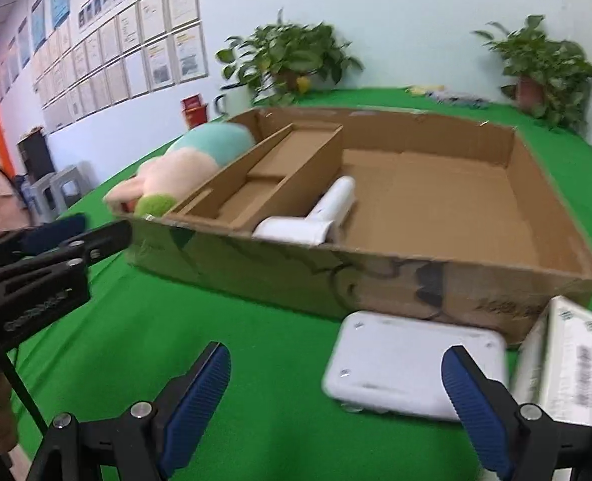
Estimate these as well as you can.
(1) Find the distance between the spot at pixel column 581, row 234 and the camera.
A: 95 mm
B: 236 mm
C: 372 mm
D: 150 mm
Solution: D: 150 mm
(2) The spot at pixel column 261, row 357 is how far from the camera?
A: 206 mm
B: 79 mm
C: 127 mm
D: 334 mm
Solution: A: 206 mm
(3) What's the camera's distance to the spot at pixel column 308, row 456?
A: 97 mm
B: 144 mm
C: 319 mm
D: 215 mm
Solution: B: 144 mm
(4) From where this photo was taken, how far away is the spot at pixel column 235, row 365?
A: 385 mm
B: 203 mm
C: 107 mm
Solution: B: 203 mm
